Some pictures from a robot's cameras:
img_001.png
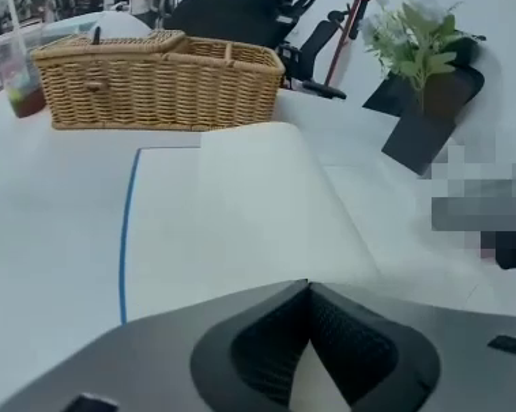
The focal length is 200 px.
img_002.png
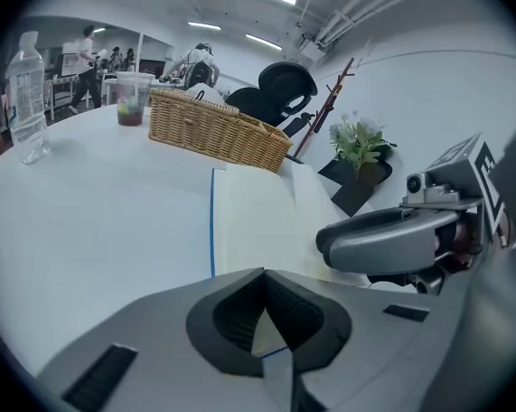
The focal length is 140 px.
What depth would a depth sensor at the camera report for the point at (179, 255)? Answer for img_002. 11.6cm
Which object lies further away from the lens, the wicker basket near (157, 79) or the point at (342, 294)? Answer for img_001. the wicker basket near (157, 79)
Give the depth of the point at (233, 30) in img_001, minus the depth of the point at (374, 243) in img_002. 27.8cm
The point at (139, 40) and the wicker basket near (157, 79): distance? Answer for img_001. 5.7cm
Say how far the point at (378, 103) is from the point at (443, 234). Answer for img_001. 87.6cm
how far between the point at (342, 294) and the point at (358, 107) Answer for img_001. 45.7cm
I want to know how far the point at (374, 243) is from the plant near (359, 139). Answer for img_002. 35.2cm
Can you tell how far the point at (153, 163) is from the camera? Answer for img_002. 18.2cm
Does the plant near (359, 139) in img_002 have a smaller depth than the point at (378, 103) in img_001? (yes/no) yes
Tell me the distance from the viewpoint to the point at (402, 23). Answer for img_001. 16.2cm
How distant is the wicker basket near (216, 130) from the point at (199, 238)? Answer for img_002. 20.0cm
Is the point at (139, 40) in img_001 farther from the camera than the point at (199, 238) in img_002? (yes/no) yes
